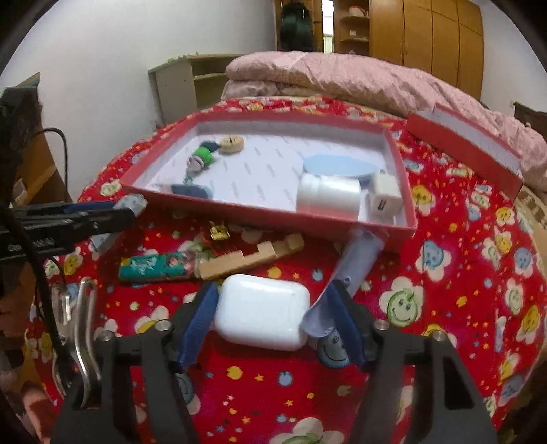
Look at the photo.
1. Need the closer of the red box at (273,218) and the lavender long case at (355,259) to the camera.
The lavender long case is closer to the camera.
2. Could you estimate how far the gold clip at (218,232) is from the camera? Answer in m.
Roughly 0.154 meters from the viewpoint.
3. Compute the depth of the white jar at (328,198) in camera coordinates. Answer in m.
I'd estimate 0.135 meters.
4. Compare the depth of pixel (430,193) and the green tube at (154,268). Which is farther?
Pixel (430,193) is farther.
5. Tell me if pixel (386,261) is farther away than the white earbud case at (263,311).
yes
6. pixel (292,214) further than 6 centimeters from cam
yes
